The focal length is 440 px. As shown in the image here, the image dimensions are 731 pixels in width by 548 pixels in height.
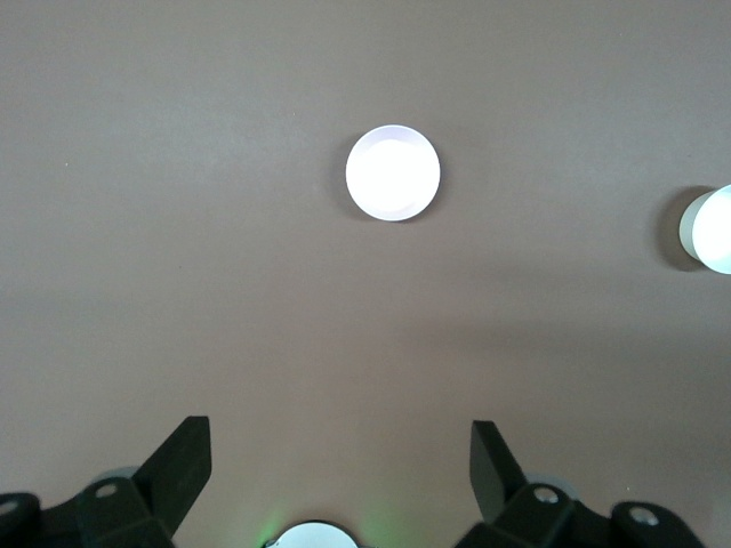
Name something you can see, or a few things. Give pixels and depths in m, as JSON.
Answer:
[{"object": "white bowl", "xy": [711, 228], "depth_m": 0.579}]

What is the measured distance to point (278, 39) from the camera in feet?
1.91

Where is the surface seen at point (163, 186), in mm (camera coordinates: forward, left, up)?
(616, 287, 129)

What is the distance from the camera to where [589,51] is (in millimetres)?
575

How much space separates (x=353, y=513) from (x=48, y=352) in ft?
1.73

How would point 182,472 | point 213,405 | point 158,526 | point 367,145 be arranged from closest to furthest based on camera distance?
point 158,526 → point 182,472 → point 367,145 → point 213,405

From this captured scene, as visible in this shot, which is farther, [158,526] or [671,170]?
[671,170]

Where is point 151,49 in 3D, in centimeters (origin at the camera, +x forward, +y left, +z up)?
(58.6, 29.1, 30.6)

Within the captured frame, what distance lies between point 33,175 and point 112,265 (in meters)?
0.16

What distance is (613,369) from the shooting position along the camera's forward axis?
2.117 feet

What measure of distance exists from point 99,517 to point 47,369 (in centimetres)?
71.4

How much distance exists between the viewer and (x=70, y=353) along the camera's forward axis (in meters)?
0.66

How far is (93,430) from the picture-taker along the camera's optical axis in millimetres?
680

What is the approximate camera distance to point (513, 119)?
59.2 centimetres

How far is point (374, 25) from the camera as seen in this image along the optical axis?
0.58 m

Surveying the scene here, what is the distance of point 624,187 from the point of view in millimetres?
603

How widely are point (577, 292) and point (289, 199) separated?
1.405ft
